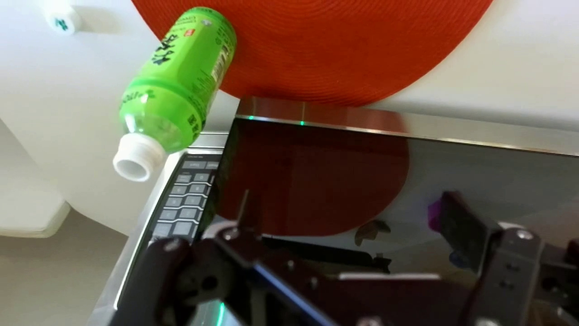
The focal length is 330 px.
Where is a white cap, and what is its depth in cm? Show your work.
Location: (139, 157)
Opposite edges: (131, 180), (147, 136)
Size in pixels = sqrt((147 - 131)**2 + (180 - 136)**2) = 47 px
Physical size ~ 3.6 cm
Depth = focal length * physical size / size in pixels = 330 * 3.6 / 47 = 25.3 cm
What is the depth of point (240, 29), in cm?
37.1
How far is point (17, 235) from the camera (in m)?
0.663
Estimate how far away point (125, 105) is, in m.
0.261
